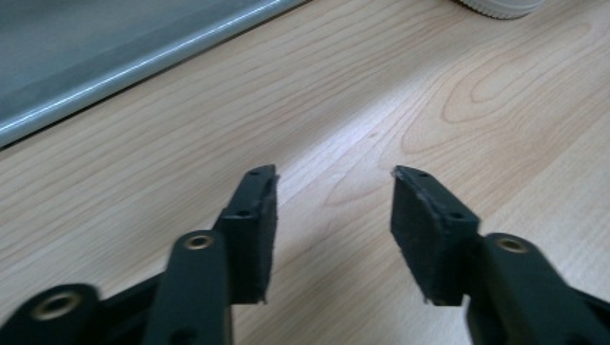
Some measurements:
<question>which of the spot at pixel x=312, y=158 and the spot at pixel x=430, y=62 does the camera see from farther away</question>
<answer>The spot at pixel x=430, y=62 is farther.</answer>
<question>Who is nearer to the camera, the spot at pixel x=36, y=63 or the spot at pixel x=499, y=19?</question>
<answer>Looks like the spot at pixel x=36, y=63.</answer>
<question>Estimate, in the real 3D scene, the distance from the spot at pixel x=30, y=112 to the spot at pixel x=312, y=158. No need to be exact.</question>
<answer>Somewhere around 0.13 metres.</answer>
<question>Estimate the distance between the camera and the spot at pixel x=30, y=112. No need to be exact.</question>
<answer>Somewhere near 0.14 metres.</answer>
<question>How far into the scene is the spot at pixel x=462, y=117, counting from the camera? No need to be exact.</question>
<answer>0.16 metres.</answer>
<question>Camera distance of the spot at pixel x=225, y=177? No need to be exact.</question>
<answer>Looks like 0.14 metres.</answer>
